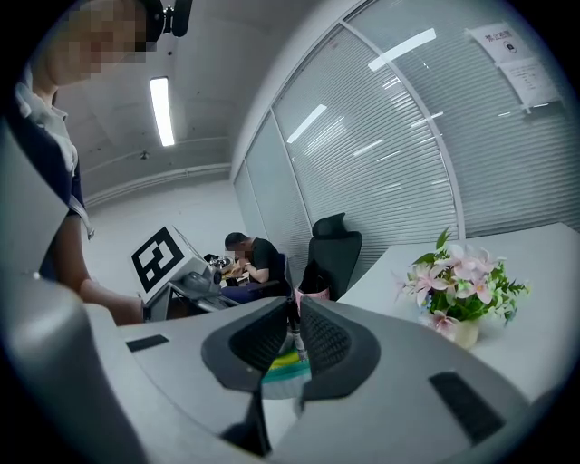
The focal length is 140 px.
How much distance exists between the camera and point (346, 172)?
2.842 ft

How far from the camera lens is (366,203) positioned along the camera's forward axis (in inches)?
32.14

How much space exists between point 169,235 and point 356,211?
0.97 m

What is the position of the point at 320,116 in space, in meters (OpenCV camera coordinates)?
(0.213, -0.870, 0.863)

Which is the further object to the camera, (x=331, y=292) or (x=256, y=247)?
(x=256, y=247)

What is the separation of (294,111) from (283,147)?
1.201 ft

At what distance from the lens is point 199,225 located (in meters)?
2.66

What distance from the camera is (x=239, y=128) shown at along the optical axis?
197.3cm

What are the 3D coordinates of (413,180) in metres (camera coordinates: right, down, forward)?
(0.637, -0.259, 0.559)

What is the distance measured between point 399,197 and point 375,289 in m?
0.55

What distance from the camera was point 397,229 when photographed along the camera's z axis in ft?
2.27

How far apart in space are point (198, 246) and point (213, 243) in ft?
1.04

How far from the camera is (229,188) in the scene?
3.06 m

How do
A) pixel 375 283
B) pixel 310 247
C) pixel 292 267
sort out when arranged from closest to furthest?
pixel 375 283, pixel 310 247, pixel 292 267

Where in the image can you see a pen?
(294, 334)

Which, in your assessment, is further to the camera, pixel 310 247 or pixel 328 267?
pixel 310 247

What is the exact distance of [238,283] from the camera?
127.8 cm

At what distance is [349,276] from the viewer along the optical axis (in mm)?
726
